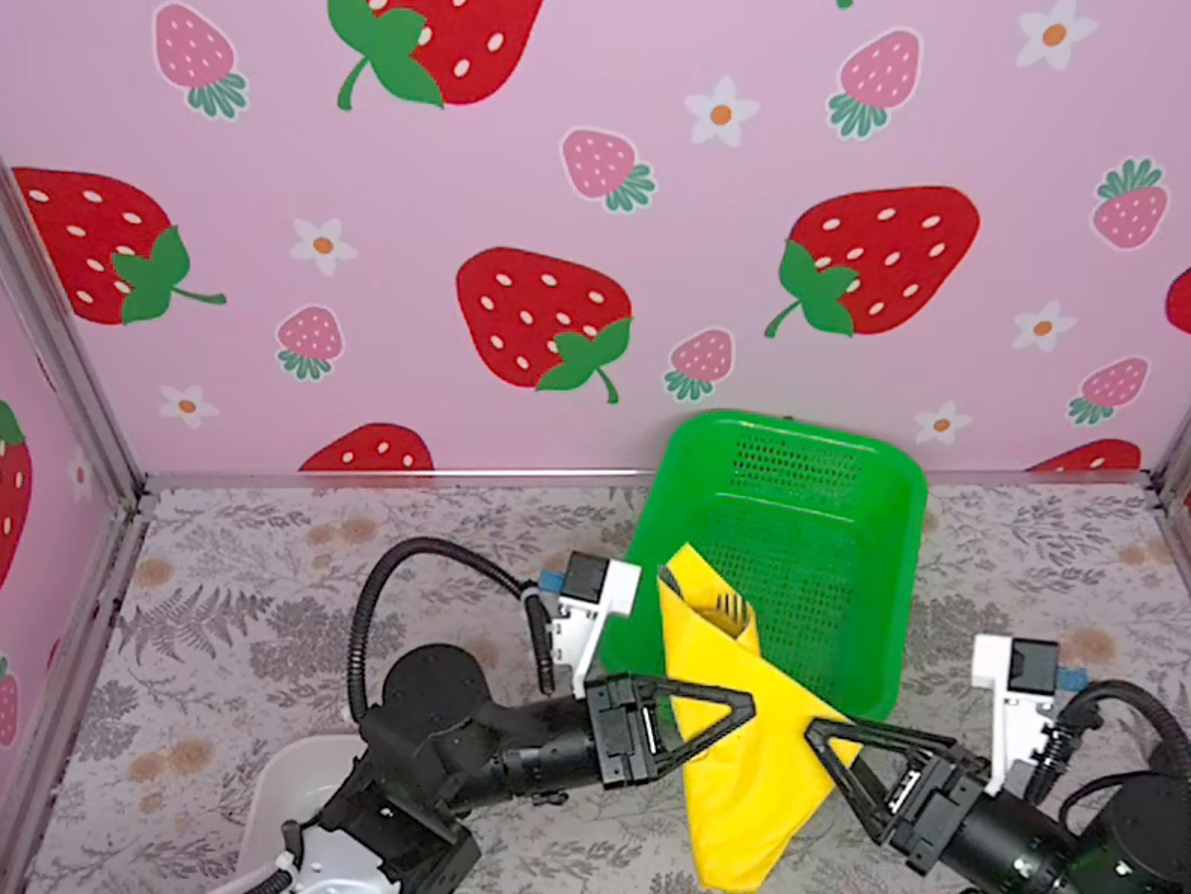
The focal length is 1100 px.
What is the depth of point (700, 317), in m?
1.122
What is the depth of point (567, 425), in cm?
120.9
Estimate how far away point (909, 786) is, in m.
0.625
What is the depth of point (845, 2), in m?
0.895
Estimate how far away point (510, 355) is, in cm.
116.1
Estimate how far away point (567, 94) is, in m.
0.955
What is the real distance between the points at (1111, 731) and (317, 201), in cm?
89.9
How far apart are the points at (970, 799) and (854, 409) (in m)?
0.696
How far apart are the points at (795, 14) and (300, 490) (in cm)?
70.5
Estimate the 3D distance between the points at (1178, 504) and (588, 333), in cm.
71.6
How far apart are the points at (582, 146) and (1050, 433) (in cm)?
62.1
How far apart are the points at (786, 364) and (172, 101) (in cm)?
63.2
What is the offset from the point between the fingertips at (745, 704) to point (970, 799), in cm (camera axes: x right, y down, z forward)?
11.0, 4.2, -8.9
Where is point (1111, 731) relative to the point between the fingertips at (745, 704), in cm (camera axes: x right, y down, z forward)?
39.4, 6.4, 34.9
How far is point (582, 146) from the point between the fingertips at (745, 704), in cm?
56.9
